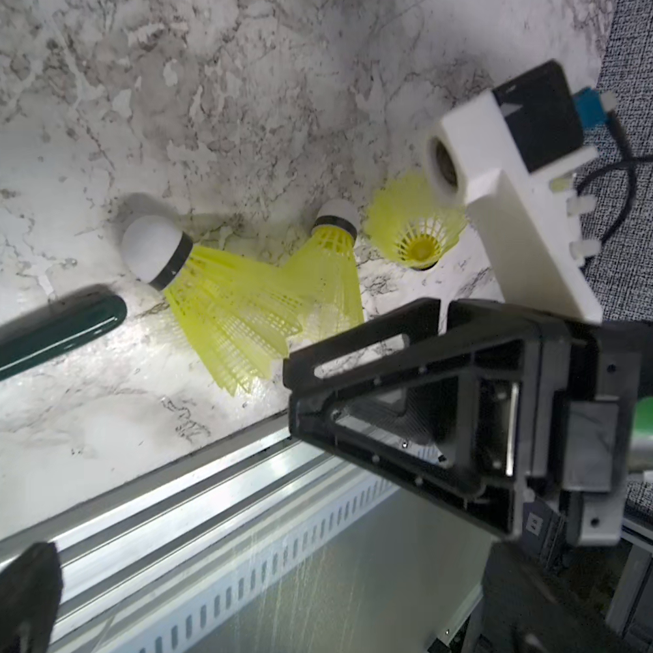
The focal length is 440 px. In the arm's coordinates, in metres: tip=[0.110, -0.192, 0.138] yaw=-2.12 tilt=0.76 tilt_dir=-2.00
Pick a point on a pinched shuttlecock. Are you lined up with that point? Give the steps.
Pinched shuttlecock: pixel (235, 304)
Where the gripper would land if lowered vertically: (52, 358)
Gap right in the picture: about 0.064 m
Gap up in the picture: about 0.018 m
Picture right, in the arm's axes = (cos(yaw), sin(yaw)) = (cos(-2.12), sin(-2.12)) = (-0.522, -0.853)
Picture up, in the arm's axes = (-sin(yaw), cos(yaw)) = (0.853, -0.522)
Move = gap right * picture right + gap up * picture up = 0.064 * (-0.522, -0.853) + 0.018 * (0.853, -0.522) = (-0.018, -0.064) m
Goal = tip + move = (0.110, -0.192) + (-0.018, -0.064) = (0.092, -0.256) m
Distance to move = sqrt((-0.018)^2 + (-0.064)^2) = 0.066 m
Lined up (within 0.02 m)? 0.066 >= 0.02, so no
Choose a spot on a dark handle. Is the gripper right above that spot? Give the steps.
Dark handle: pixel (92, 320)
Where the gripper would land if lowered vertically: (52, 358)
Gap right in the picture: about 0.015 m
Gap up in the picture: about 0.015 m
Picture right, in the arm's axes = (cos(yaw), sin(yaw)) = (cos(-2.12), sin(-2.12)) = (-0.522, -0.853)
Picture up, in the arm's axes = (-sin(yaw), cos(yaw)) = (0.853, -0.522)
Move = gap right * picture right + gap up * picture up = 0.015 * (-0.522, -0.853) + 0.015 * (0.853, -0.522) = (0.005, -0.021) m
Goal = tip + move = (0.110, -0.192) + (0.005, -0.021) = (0.115, -0.213) m
Distance to move = sqrt(0.005^2 + (-0.021)^2) = 0.022 m
Lined up (within 0.02 m)? 0.022 >= 0.02, so no
